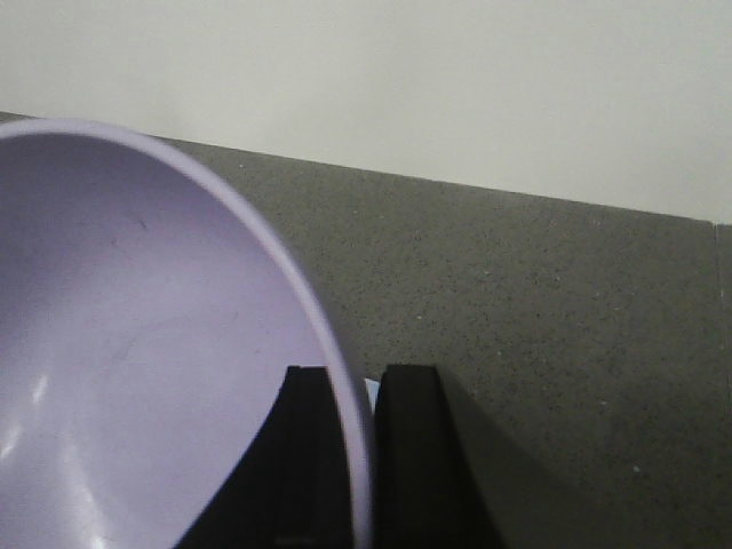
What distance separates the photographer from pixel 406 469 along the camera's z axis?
0.267 ft

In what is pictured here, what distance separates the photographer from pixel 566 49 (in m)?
0.504

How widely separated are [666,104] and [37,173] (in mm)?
515

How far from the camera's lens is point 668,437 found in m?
0.369

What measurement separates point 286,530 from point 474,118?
1.799 ft

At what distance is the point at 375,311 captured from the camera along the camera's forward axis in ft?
1.554

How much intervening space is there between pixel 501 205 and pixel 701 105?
19.2cm

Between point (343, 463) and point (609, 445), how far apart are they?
341 mm

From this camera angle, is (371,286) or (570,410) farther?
(371,286)

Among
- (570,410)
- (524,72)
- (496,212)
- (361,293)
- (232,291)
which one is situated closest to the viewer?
(232,291)

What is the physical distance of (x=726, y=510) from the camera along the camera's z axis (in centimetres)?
32.9

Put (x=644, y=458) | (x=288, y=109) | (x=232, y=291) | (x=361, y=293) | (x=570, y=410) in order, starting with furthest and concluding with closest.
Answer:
(x=288, y=109)
(x=361, y=293)
(x=570, y=410)
(x=644, y=458)
(x=232, y=291)

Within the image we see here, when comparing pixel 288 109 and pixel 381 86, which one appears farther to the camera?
pixel 288 109

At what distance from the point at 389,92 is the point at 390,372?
20.63 inches

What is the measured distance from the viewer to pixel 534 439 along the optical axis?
0.373m

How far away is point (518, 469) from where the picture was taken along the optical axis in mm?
77

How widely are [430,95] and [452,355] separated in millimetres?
280

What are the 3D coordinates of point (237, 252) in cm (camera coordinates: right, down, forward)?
(-2.9, -0.1, 12.8)

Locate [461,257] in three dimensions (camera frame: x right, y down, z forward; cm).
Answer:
(8.9, 0.2, 52.4)

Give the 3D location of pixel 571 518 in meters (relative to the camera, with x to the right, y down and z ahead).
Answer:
(0.024, 0.031, 0.067)

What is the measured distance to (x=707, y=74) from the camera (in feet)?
1.553

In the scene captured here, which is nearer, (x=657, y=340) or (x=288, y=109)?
(x=657, y=340)

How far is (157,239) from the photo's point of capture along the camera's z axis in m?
0.134
